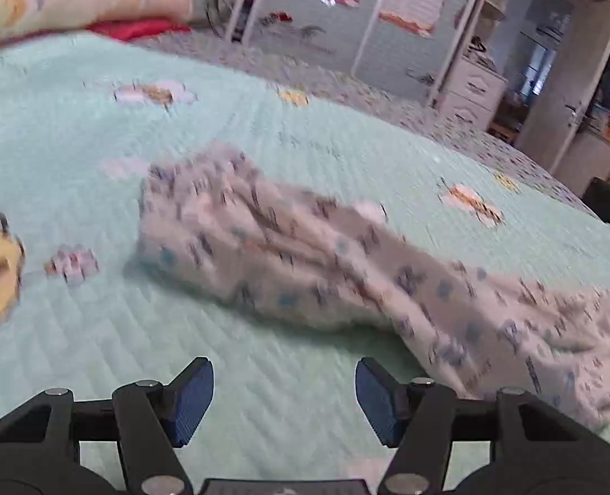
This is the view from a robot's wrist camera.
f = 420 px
the point at 35,425 distance from viewpoint: 7 centimetres
distance from camera to the red cloth seen at 135,26: 107 centimetres
the point at 100,365/the mint green quilt seen at 29,154 closer to camera: The point at 100,365
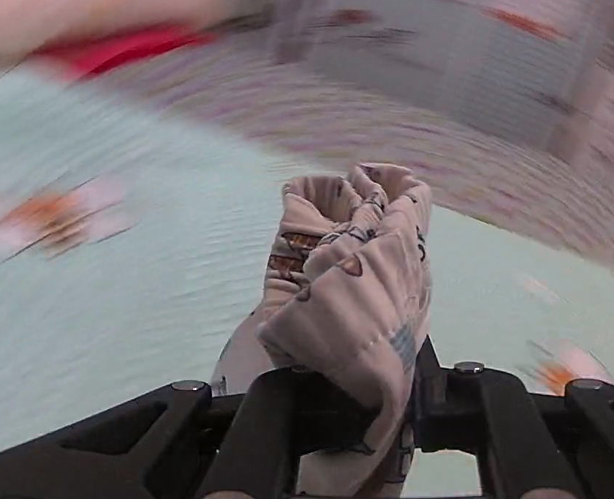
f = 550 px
the garment seen at 352,287 distance from viewpoint: 10 centimetres
distance from camera to the point at 153,288: 48 centimetres
the point at 174,486/the point at 40,323 closer to camera: The point at 174,486
